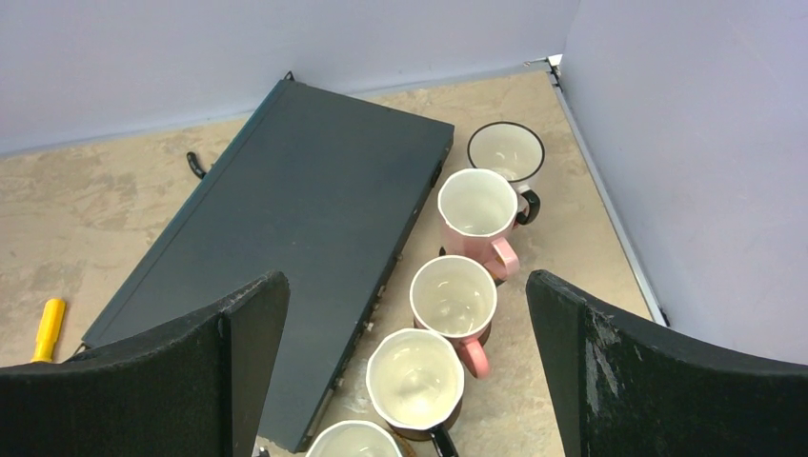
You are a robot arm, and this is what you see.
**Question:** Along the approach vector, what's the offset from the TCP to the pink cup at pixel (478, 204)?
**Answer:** About 232 mm

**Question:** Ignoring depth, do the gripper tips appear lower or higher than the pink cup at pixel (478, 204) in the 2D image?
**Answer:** Lower

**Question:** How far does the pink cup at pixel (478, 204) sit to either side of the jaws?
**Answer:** 76 mm to the right

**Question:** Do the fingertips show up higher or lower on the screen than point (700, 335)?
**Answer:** Higher

